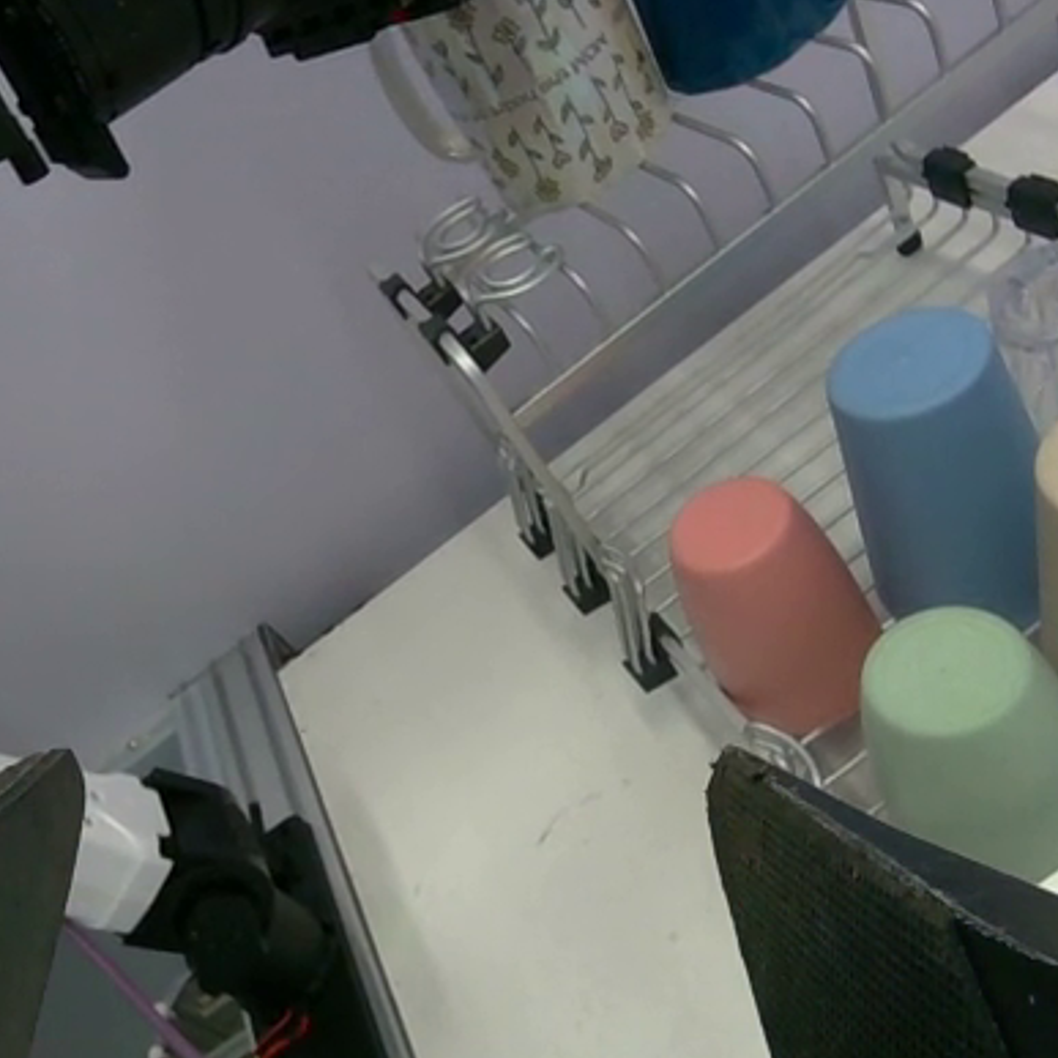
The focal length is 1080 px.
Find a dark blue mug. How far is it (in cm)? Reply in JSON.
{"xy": [725, 12], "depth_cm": 44.0}
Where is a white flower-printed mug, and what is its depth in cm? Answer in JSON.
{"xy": [545, 80], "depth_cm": 42.5}
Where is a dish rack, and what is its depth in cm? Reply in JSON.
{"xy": [739, 408], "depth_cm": 69.2}
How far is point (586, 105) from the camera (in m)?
0.436
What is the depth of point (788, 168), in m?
0.750
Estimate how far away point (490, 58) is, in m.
0.420
